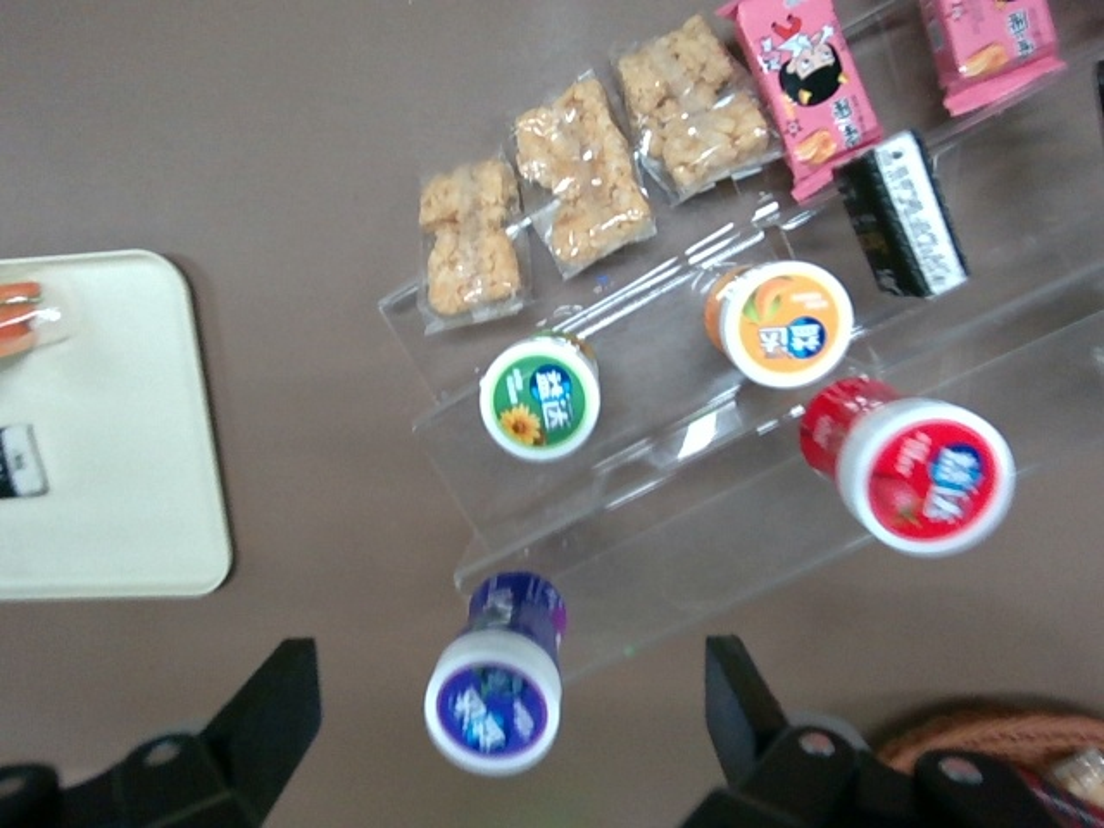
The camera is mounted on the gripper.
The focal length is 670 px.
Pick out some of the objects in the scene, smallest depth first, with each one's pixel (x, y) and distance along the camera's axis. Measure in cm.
red container white lid: [925, 476]; 23.1 cm
blue container white lid: [492, 697]; 26.2 cm
orange container white lid: [784, 323]; 28.6 cm
green container white lid: [540, 401]; 30.1 cm
pink snack packet: [985, 50]; 35.0 cm
pink snack packet: [797, 54]; 35.7 cm
brown woven basket: [1034, 740]; 45.3 cm
clear acrylic shelf: [692, 497]; 47.8 cm
white tray: [118, 413]; 50.6 cm

